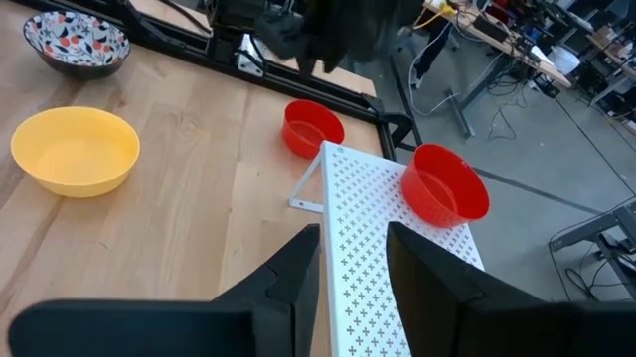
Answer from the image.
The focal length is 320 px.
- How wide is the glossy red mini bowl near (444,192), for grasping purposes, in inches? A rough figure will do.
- Approx. 4 inches.
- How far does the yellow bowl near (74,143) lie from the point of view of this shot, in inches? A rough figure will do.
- Approx. 16 inches.
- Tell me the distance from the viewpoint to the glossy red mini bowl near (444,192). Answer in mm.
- Approx. 457 millimetres.
